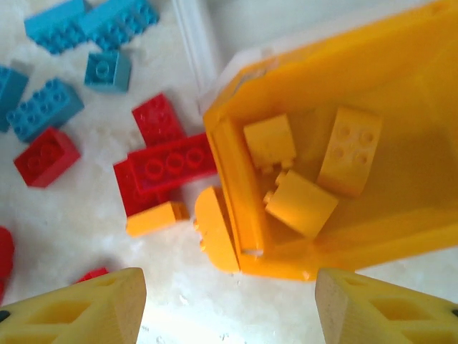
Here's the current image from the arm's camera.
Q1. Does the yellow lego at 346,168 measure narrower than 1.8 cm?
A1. no

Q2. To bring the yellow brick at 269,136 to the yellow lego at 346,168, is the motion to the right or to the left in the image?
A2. right

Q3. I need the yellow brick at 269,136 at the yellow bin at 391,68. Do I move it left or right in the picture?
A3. right

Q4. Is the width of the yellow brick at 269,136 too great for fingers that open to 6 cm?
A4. no

